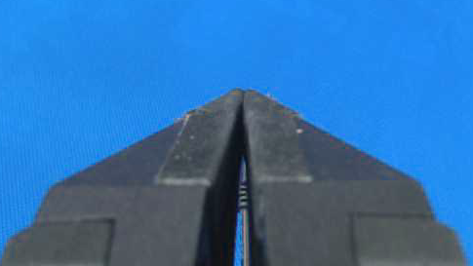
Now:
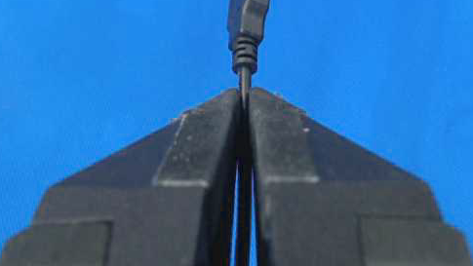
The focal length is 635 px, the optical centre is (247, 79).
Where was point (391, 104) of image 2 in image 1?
[435, 170]
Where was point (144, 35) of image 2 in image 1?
[197, 64]
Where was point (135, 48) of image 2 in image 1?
[186, 74]
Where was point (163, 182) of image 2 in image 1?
on the gripper
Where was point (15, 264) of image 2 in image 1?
on the gripper
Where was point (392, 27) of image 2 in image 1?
[438, 99]
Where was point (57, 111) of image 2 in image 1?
[101, 120]
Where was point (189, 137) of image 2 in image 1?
on the gripper
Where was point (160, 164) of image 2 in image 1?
on the gripper
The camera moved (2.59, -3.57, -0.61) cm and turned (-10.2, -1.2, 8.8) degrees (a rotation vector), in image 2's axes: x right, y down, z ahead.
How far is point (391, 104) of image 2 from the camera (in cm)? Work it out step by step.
Match in image 1: (435, 170)
Lens distortion: small
Corrected for the turn = (435, 170) rotated by (10.2, 1.2, -8.8) degrees = (452, 26)
Disparity in y = 26 - 104 = -78 px
Pixels from centre = 26 - 79 = -53 px
Depth = (focal length * move down - pixels from centre * move ahead) / disparity = (635 * (-3.57) - (-53) * (-0.61)) / (-78) = (-2266.95 - 32.33) / (-78) = -2299.28 / (-78) = 29.5 cm
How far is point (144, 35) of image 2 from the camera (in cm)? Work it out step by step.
Match in image 1: (197, 64)
Lens distortion: small
Corrected for the turn = (197, 64) rotated by (10.2, 1.2, -8.8) degrees = (199, -43)
Disparity in y = -43 - 35 = -78 px
Pixels from centre = -43 - 79 = -122 px
Depth = (focal length * move down - pixels from centre * move ahead) / disparity = (635 * (-3.57) - (-122) * (-0.61)) / (-78) = (-2266.95 - 74.42) / (-78) = -2341.37 / (-78) = 30.0 cm
